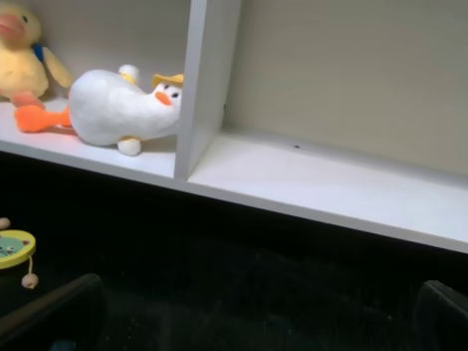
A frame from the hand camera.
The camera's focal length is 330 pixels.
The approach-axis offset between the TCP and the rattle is 14 centimeters.
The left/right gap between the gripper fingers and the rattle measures 23 centimeters left.
